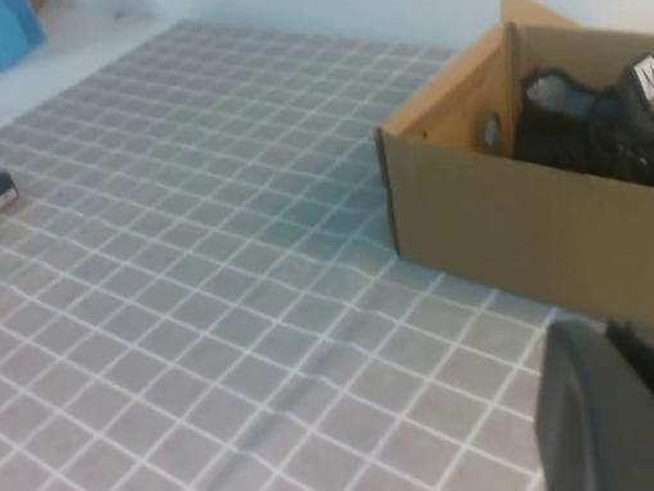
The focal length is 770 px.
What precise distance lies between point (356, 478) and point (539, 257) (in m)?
0.206

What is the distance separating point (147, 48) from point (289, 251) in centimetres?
65.1

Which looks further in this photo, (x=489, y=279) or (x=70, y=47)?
(x=70, y=47)

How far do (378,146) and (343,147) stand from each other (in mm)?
249

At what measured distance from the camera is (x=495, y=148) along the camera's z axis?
2.482 feet

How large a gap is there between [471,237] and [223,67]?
615 millimetres

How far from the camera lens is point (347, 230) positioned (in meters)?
0.723

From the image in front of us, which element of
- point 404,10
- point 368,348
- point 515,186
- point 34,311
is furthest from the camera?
point 404,10

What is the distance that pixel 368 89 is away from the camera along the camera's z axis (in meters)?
0.953

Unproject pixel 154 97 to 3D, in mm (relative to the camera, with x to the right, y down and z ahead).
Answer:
(-238, -204, 1058)

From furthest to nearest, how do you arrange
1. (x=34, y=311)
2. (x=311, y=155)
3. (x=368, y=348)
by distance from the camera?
(x=311, y=155), (x=34, y=311), (x=368, y=348)

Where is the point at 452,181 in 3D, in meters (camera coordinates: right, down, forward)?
(0.092, -0.047, 0.572)

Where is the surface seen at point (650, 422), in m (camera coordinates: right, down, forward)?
(0.036, 0.020, 0.090)

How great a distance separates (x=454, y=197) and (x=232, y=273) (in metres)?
0.226

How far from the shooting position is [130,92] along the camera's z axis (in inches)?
42.75

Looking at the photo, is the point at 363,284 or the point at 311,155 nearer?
the point at 363,284

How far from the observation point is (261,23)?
3.934 feet

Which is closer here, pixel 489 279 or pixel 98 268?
pixel 489 279

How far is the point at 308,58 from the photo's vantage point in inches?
42.02

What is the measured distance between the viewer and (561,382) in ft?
0.352

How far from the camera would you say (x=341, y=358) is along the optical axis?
0.591 metres

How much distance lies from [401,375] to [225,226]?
27.8 cm

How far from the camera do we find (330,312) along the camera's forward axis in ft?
2.084
